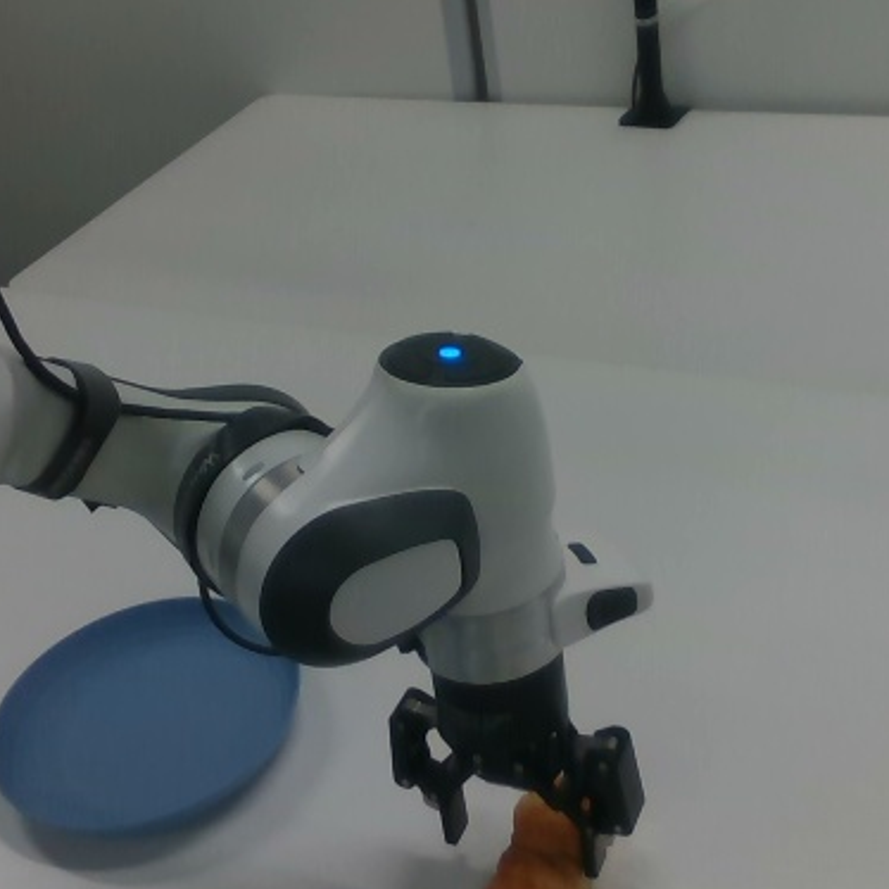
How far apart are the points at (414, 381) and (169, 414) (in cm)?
13.3
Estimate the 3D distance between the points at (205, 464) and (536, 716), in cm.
22.7
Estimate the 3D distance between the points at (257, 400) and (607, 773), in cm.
28.1
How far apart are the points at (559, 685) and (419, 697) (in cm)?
10.6
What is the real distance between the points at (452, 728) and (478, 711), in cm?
2.7
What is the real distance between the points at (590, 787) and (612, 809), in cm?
2.9
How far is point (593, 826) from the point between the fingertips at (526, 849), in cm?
7.1
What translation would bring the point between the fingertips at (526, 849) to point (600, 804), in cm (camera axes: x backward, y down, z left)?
4.4, -3.9, -4.0
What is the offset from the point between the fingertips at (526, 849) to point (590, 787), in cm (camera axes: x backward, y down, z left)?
4.1, -4.8, -3.5
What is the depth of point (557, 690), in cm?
78.7
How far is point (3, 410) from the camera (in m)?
0.56
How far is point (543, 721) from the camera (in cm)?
78.3
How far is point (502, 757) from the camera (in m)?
0.82
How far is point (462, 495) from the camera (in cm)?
68.5
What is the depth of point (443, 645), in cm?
74.7
